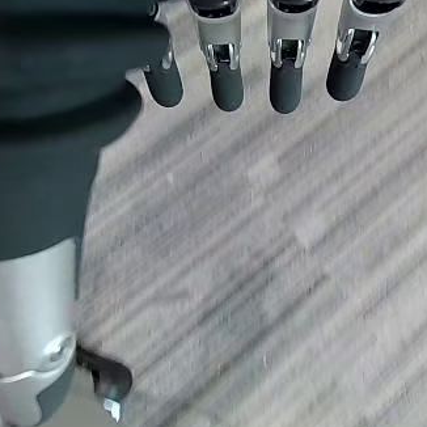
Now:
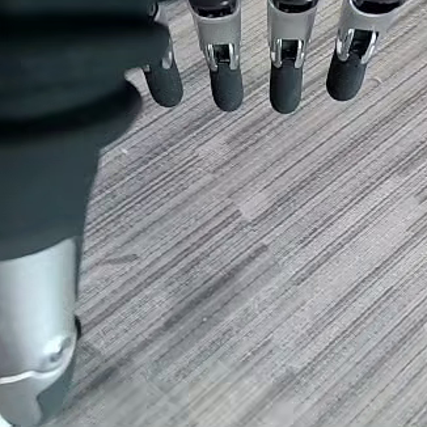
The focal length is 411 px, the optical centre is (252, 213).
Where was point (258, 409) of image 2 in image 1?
out of view
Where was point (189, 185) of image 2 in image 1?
[239, 210]
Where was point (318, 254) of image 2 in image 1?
[386, 280]
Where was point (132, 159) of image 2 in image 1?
[178, 184]
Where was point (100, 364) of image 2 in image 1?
[154, 414]
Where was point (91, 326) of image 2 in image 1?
[142, 371]
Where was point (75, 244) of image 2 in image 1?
on the gripper
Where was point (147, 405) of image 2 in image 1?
out of view
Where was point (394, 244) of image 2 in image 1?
out of view
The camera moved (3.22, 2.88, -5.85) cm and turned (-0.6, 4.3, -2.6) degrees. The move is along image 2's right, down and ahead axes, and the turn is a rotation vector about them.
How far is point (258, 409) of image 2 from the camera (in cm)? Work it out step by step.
Match in image 1: out of view, so can't triangulate
Depth ≈ 56.9 cm
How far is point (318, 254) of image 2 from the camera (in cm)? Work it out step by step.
Match in image 1: (386, 280)
Lens distortion: small
With the camera's turn undone = (386, 280) rotated by (0.6, -4.3, 2.6) degrees = (349, 279)
Parallax in x = 349 − 318 = 31 px
Pixels from centre = 349 − 252 = 97 px
Depth = (focal length × move right − pixels from centre × move ahead) ÷ parallax = (411 × 3.22 − 97 × (-5.85)) ÷ 31 = (1323.42 − (-567.45)) ÷ 31 = 1890.87 ÷ 31 = 61.0 cm
